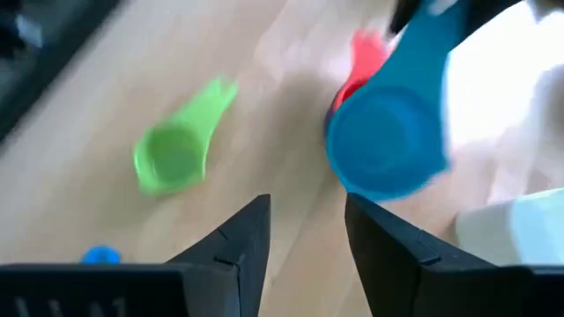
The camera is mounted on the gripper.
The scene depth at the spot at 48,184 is 27.5 centimetres.
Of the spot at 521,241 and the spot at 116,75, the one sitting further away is the spot at 116,75.
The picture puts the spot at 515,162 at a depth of 35.2 centimetres.
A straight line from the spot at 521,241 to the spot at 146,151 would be 34.5 centimetres long.
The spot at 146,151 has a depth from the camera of 27.2 centimetres.
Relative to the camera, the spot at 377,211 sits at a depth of 8.8 centimetres.
